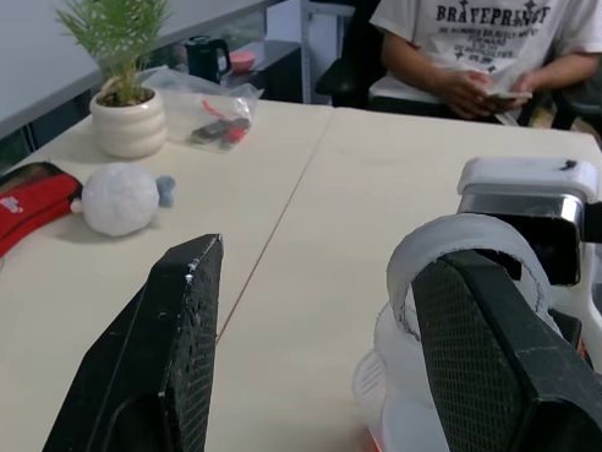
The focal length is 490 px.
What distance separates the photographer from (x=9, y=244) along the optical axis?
1.577 ft

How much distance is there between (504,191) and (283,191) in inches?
16.81

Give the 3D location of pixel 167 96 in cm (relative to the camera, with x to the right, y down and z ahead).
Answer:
(-20.4, -19.8, 71.8)

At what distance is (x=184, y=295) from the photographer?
0.236ft

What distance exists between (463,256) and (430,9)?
1.30 meters

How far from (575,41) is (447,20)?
301 mm

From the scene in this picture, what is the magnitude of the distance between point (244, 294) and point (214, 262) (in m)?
0.36

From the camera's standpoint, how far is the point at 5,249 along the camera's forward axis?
1.567 feet

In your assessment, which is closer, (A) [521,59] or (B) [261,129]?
(B) [261,129]

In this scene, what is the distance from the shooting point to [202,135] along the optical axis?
2.281 feet

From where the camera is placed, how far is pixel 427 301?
94 mm

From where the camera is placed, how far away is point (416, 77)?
1244 mm

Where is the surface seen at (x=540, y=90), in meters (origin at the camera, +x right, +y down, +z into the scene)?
(0.586, -0.335, 1.214)

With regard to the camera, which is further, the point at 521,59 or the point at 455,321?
the point at 521,59

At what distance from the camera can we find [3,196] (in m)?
0.53

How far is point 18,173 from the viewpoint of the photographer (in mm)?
569

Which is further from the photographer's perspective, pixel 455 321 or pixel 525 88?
pixel 525 88
